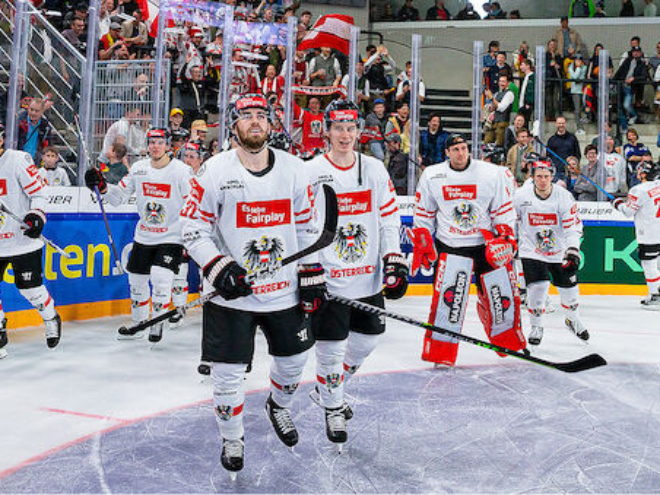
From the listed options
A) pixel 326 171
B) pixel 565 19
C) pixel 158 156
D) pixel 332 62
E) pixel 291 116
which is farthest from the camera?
pixel 565 19

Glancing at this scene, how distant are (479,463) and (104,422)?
2088mm

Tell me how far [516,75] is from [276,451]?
10.1 metres

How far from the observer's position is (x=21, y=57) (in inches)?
297

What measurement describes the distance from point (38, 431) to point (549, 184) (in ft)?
17.3

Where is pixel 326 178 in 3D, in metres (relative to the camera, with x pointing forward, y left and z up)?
(4.56, 0.02, 0.38)

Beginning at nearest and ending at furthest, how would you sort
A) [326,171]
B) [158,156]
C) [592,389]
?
[326,171] → [592,389] → [158,156]

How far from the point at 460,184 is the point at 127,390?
2.81 m

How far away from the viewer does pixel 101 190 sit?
6.73 m

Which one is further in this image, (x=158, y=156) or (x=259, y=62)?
(x=259, y=62)

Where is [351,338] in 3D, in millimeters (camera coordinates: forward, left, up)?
(4709, -120, -515)

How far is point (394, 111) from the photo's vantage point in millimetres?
12659

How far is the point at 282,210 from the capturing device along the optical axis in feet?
12.2

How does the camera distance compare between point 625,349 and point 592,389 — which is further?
point 625,349

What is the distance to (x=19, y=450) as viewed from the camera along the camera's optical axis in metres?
4.09

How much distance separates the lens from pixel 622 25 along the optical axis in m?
17.5

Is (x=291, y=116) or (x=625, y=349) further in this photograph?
(x=291, y=116)

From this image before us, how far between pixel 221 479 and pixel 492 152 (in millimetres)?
6905

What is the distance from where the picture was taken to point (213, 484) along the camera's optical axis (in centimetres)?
364

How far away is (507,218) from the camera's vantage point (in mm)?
6131

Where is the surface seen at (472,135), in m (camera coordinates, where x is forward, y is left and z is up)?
(11.11, -1.90, 1.50)

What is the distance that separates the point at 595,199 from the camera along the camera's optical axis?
1169cm

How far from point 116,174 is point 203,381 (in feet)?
12.5
